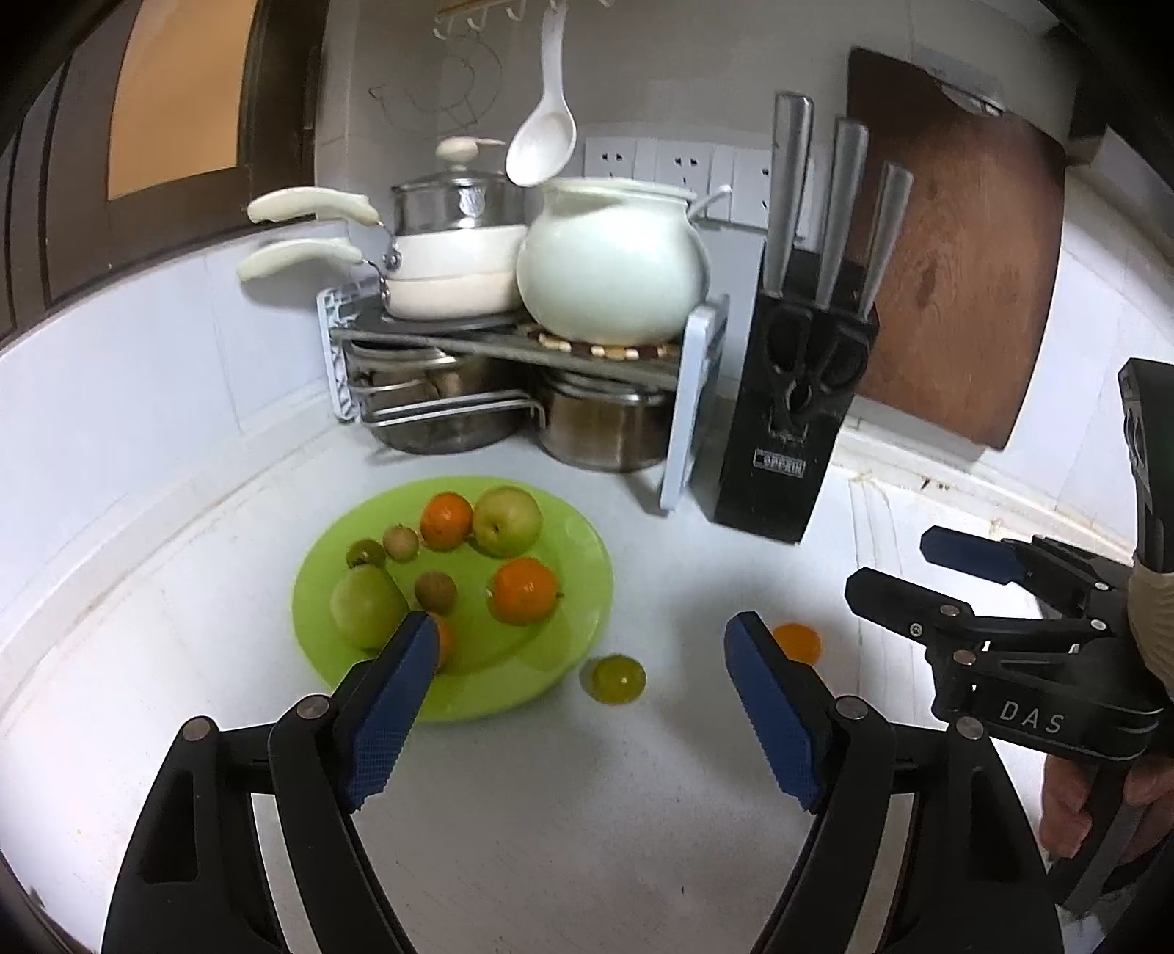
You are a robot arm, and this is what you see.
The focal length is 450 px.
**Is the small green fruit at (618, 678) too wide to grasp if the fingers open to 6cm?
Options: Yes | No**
No

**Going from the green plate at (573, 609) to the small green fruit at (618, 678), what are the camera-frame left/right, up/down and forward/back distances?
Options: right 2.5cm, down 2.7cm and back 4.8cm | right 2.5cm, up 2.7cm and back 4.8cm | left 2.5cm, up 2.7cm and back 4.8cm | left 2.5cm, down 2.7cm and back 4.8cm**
right 2.5cm, down 2.7cm and back 4.8cm

